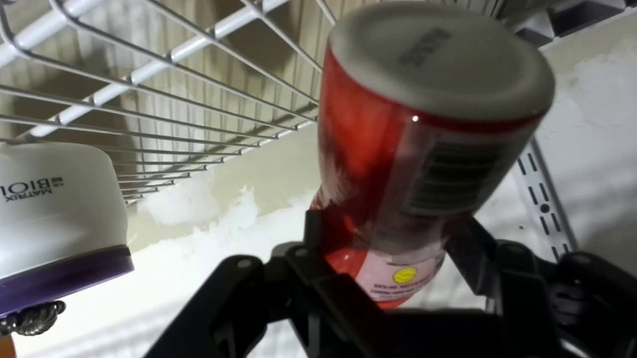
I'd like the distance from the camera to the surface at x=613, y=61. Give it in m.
About 0.352 m
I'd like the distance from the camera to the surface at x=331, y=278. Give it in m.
About 0.101 m
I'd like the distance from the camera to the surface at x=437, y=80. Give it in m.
About 0.090 m
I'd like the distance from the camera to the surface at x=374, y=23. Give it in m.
About 0.105 m
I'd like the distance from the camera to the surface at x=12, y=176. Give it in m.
About 0.192 m
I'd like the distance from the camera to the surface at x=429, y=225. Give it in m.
About 0.115 m
